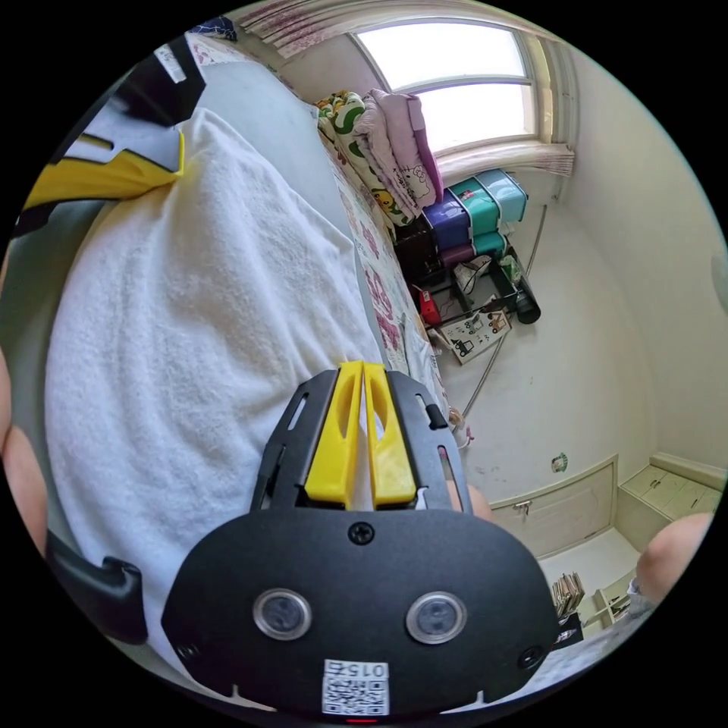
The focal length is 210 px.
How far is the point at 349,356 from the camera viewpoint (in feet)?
1.428
